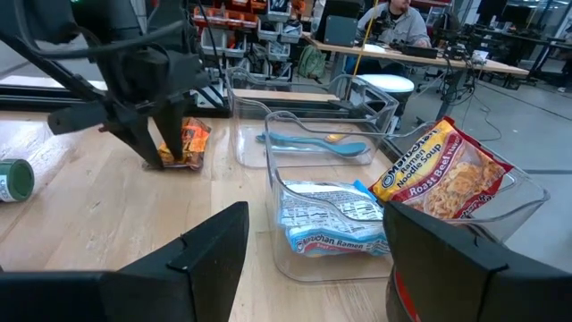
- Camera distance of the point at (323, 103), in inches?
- ~25.9 in
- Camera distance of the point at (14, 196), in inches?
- ~11.6 in
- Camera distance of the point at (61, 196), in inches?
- ~12.8 in
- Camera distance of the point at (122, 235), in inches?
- ~11.4 in
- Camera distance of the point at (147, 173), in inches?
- ~15.1 in
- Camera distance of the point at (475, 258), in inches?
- ~2.4 in
